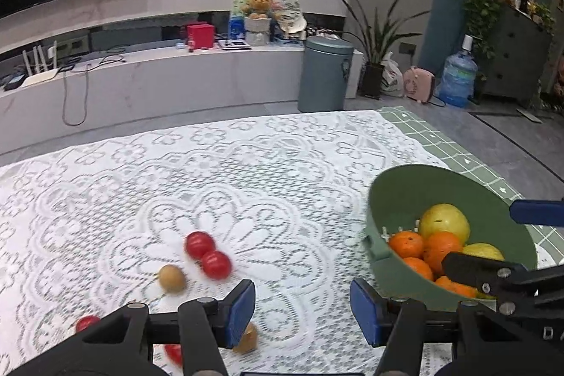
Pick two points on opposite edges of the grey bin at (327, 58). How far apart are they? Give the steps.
Physical size: about 23.5 cm
Edges: (301, 73), (348, 79)
Apparent size = sqrt((348 - 301)^2 + (79 - 73)^2) = 47 px
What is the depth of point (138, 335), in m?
0.074
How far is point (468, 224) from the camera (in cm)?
33.0
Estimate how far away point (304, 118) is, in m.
0.605
